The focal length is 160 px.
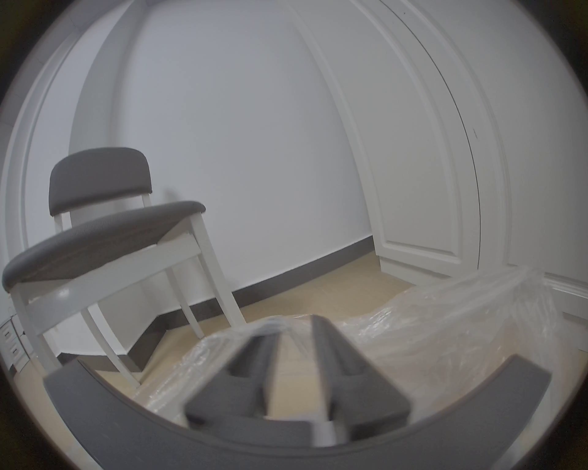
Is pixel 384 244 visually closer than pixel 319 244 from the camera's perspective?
Yes

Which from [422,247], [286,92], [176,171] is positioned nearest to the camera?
[422,247]

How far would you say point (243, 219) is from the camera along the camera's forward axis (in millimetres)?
662

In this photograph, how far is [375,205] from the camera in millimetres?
542

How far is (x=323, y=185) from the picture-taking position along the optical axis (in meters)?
0.746

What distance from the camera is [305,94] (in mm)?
656

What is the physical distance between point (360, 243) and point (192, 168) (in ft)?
2.975

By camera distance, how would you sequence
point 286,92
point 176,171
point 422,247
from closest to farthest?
1. point 422,247
2. point 176,171
3. point 286,92

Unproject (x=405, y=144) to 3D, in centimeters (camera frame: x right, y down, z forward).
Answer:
(30.3, -24.9, 34.0)

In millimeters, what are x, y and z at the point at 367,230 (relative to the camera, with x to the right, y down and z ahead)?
(413, -33, 846)

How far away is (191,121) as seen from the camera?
54.1 centimetres

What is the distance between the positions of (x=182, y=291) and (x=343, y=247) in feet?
2.704

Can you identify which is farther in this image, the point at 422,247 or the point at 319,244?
the point at 319,244

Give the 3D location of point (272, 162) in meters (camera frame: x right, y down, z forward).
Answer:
(-0.097, -0.331, 0.667)

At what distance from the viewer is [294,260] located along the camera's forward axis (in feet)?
2.445

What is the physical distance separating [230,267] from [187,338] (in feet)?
1.217

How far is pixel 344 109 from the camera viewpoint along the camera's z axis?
482mm

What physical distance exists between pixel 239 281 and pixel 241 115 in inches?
29.95

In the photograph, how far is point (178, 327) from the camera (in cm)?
60.2

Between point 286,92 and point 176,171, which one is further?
point 286,92

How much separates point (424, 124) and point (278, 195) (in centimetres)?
58.3

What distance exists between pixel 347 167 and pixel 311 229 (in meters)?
0.385

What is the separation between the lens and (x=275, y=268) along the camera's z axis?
0.723 metres
